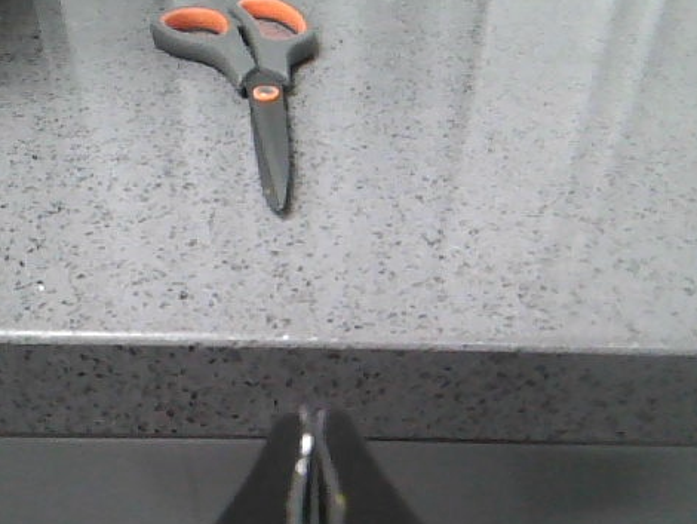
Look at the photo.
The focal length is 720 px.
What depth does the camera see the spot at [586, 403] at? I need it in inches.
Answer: From the lens, the spot at [586, 403] is about 8.3 in away.
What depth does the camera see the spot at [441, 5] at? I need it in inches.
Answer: From the lens, the spot at [441, 5] is about 16.9 in away.
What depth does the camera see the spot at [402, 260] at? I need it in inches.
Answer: From the lens, the spot at [402, 260] is about 9.0 in away.
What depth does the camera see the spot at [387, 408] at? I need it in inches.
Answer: From the lens, the spot at [387, 408] is about 8.3 in away.
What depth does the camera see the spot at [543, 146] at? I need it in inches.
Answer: From the lens, the spot at [543, 146] is about 11.5 in away.
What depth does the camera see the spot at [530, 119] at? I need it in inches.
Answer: From the lens, the spot at [530, 119] is about 12.3 in away.
